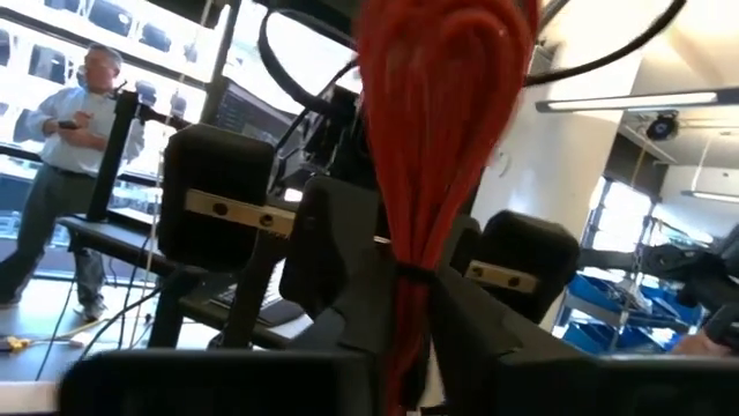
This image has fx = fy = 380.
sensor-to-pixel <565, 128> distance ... 3.15 m
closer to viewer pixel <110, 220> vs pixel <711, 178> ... pixel <110, 220>
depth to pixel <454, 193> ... 0.10 m
